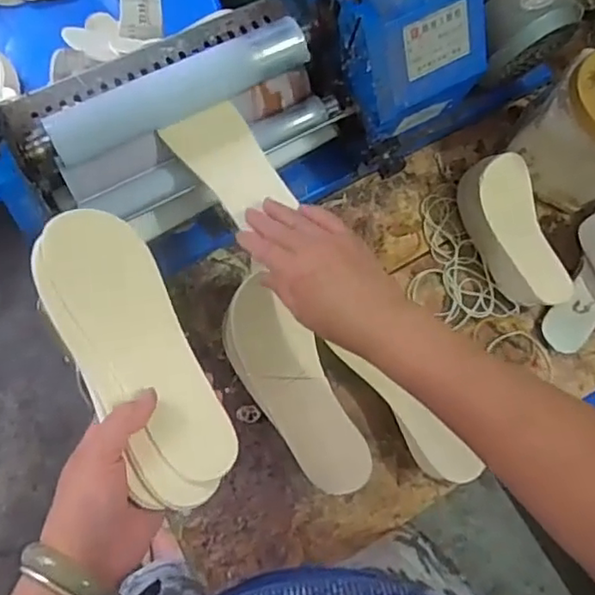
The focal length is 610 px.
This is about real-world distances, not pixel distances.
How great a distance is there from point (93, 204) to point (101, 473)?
0.918ft

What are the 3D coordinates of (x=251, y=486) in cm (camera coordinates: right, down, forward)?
(-5.0, 19.4, 67.1)

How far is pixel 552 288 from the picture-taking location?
0.698 metres

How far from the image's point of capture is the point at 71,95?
595 millimetres

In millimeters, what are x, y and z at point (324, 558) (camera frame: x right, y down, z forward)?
(26, 257, 654)

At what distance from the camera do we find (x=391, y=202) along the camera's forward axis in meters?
0.757

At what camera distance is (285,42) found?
56.3 centimetres

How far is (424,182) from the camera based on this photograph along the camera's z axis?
768mm

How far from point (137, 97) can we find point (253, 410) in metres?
0.352

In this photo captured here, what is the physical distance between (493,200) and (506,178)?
0.096 ft

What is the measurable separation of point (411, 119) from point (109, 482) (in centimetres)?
49.3

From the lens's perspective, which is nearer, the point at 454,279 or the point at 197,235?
the point at 197,235

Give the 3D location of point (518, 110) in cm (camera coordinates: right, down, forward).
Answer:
(29.6, -25.3, 79.9)

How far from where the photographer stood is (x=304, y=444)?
57.7 centimetres

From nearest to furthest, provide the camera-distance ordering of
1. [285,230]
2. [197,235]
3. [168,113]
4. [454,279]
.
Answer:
[285,230] → [168,113] → [197,235] → [454,279]

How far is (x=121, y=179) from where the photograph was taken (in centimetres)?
58.8

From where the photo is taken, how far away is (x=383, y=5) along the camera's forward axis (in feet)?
1.751

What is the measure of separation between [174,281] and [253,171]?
0.197 meters

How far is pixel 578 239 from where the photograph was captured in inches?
29.95

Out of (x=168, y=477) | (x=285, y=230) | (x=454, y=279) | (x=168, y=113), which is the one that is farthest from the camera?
(x=454, y=279)

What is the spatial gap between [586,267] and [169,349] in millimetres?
537

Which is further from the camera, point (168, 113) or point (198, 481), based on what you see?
point (168, 113)

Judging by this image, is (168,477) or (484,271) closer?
(168,477)
